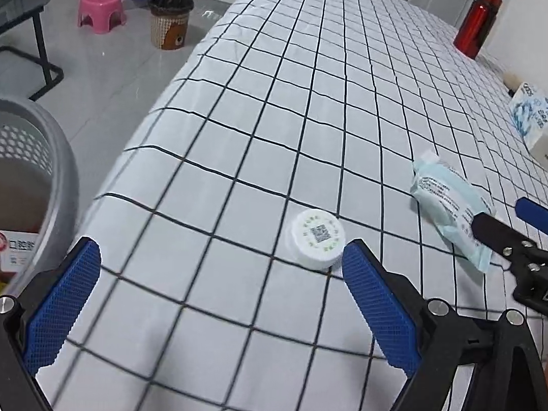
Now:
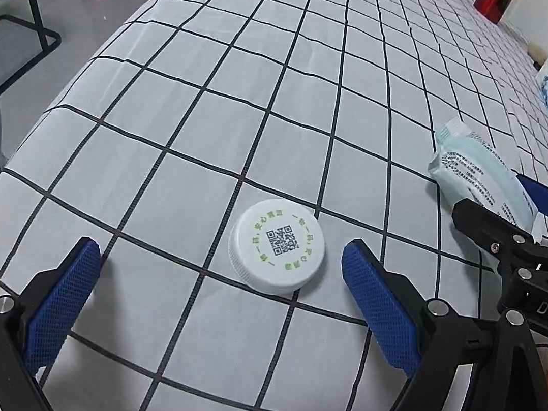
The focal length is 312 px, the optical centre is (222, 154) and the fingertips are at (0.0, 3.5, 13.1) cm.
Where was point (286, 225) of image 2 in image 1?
[321, 224]
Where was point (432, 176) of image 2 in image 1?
[413, 194]
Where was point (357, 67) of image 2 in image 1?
[356, 115]
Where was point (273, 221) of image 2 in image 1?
[313, 222]
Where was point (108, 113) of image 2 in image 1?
[188, 153]
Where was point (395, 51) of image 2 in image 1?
[384, 99]
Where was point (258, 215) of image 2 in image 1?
[304, 219]
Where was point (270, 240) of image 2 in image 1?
[313, 233]
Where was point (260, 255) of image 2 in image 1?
[308, 243]
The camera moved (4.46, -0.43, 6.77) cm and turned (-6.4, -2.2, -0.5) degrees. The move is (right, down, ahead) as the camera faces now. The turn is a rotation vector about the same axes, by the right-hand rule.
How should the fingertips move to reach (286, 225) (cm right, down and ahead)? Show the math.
Match in image 1: (321, 224)
Lens distortion: too large to triangulate
Estimated depth ≈ 12.2 cm
Right of the camera ≈ 2.6 cm
Down from the camera ≈ 2.9 cm
From the fingertips = (right, down, depth) - fingertips = (2.6, 2.9, 12.2) - (0.0, 3.5, 13.1) = (2.6, -0.6, -0.9) cm
Is that point where the fingertips would close? maybe
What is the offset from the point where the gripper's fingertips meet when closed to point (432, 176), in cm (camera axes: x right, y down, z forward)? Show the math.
Match in image 1: (413, 194)
Lens distortion: too large to triangulate
Estimated depth ≈ 14.9 cm
Right of the camera ≈ 12.0 cm
Down from the camera ≈ 1.2 cm
From the fingertips = (right, down, depth) - fingertips = (12.0, 1.2, 14.9) - (0.0, 3.5, 13.1) = (12.0, -2.3, 1.8) cm
Is that point where the fingertips would close? no
